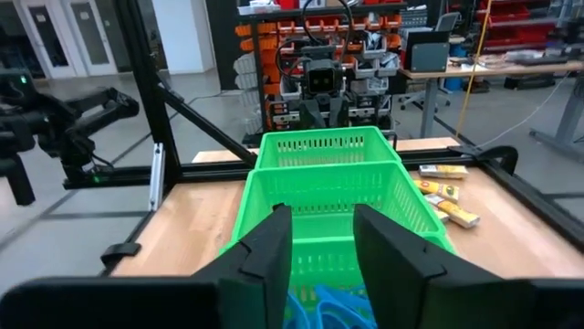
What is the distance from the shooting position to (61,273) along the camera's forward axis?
158.3 cm

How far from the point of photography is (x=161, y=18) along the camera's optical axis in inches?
183.82

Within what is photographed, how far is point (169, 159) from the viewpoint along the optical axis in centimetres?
66.5

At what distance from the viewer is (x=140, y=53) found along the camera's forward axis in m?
0.563

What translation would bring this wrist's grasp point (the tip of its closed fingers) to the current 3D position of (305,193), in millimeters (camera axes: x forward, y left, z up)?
(200, -2, -11)

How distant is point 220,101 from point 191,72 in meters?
1.747

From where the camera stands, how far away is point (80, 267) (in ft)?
5.295

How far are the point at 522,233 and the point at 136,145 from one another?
10.929 ft

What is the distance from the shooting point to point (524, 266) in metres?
0.413

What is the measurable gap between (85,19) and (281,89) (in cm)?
450.7

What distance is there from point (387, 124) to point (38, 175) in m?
3.147

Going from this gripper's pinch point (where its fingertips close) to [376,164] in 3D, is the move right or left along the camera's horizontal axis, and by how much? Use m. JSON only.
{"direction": "right", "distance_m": 0.073}

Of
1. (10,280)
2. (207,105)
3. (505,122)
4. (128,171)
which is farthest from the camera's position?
(207,105)

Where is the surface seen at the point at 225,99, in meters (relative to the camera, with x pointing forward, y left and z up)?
(4.071, 0.936, 0.916)

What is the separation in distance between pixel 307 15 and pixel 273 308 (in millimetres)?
2137

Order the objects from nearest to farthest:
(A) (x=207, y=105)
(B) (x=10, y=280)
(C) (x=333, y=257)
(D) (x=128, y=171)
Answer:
(C) (x=333, y=257), (D) (x=128, y=171), (B) (x=10, y=280), (A) (x=207, y=105)

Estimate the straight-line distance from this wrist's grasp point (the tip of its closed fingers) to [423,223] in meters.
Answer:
0.153

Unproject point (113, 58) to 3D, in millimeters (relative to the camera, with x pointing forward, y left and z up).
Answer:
(4984, 3078, 1818)

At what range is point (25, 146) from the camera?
532mm

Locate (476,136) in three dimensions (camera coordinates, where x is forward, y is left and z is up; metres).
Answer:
(2.690, -1.691, 0.265)

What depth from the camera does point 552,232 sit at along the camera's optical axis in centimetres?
46.9

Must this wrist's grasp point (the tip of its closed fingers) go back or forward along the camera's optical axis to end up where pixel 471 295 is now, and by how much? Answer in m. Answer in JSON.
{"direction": "back", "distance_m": 0.064}

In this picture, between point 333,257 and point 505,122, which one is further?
point 505,122

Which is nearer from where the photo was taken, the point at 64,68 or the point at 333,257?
the point at 333,257

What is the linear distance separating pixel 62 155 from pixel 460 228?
841 millimetres

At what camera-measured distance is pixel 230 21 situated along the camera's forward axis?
12.186 ft
